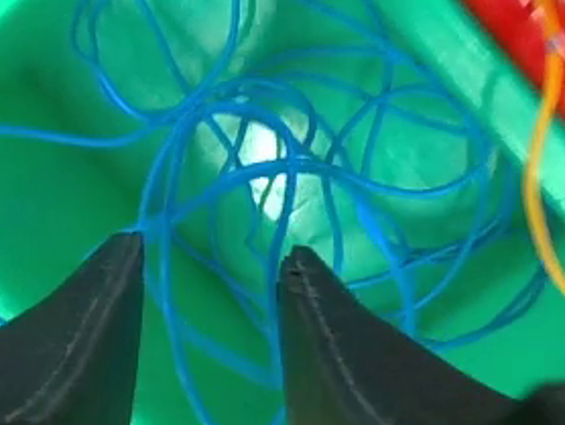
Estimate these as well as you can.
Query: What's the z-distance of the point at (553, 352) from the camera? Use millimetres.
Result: 188 millimetres
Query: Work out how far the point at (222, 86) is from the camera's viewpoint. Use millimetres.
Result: 227 millimetres
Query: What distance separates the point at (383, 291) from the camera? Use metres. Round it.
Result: 0.24 metres
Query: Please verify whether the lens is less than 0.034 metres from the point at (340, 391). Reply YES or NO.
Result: NO
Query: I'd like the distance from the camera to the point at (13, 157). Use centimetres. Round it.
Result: 20 centimetres
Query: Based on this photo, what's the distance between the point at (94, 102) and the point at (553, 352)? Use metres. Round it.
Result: 0.14 metres
